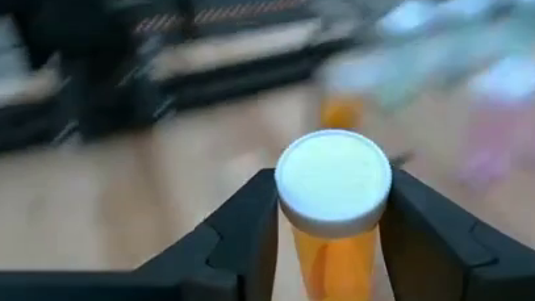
Q: Scanning the photo from the right edge inward, does the small bottle @ (505, 87) show up later than the white cap @ (333, 168)?
A: no
Q: Sweeping the gripper from the image's left edge toward its right edge, which object does it meet first, the white cap @ (333, 168) or the small bottle @ (505, 87)?
A: the white cap
Q: If the image is read out row by row starting from the top, is the small bottle @ (505, 87) reached before the white cap @ (333, 168)?
A: yes
